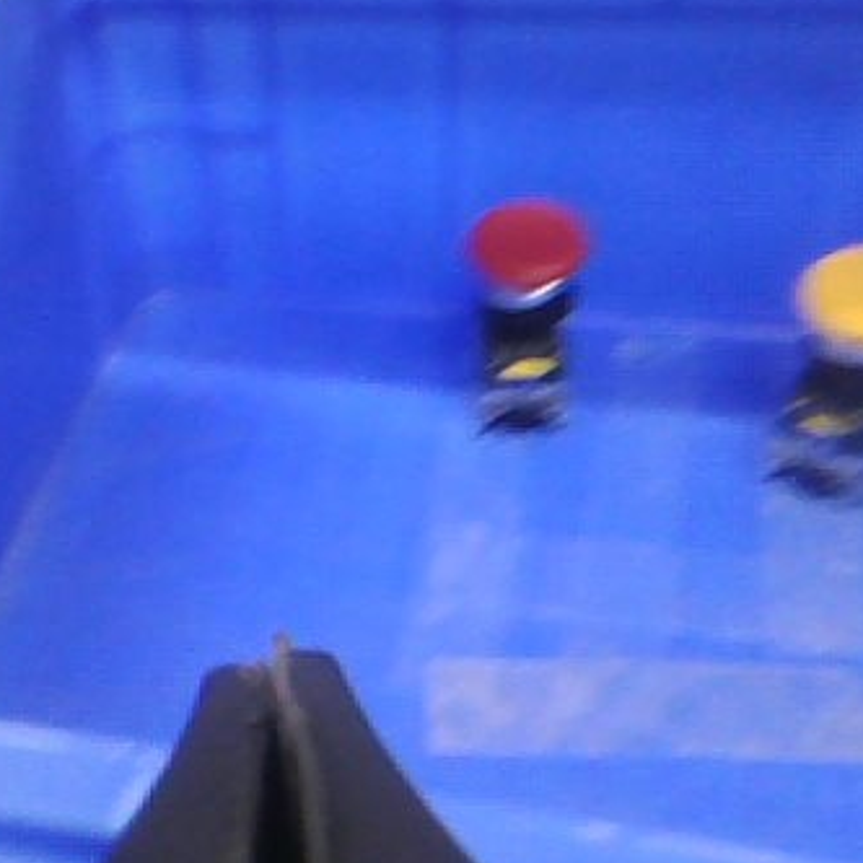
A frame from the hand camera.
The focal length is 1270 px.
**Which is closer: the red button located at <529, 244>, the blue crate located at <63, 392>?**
Pretty sure it's the red button.

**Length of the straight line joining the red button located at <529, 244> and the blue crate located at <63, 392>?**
Straight line: 0.178 metres.

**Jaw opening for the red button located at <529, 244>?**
That'd be about 0.037 metres.

